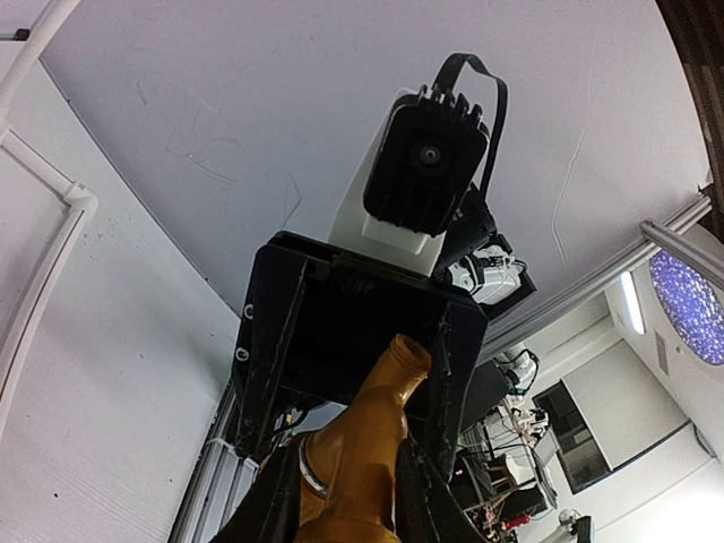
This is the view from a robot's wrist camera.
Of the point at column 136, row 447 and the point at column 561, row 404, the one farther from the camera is the point at column 561, row 404.
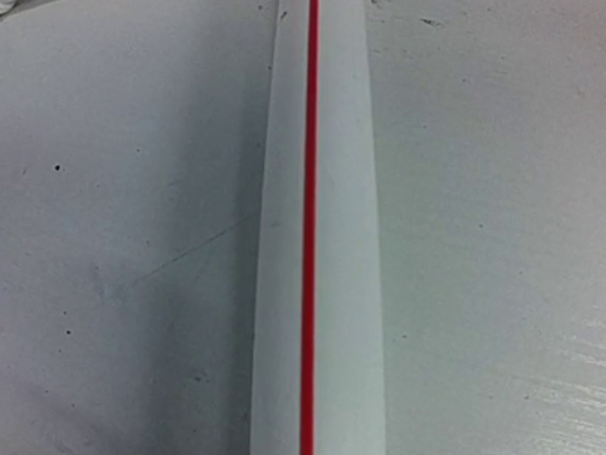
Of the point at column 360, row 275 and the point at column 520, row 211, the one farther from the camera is the point at column 520, row 211.
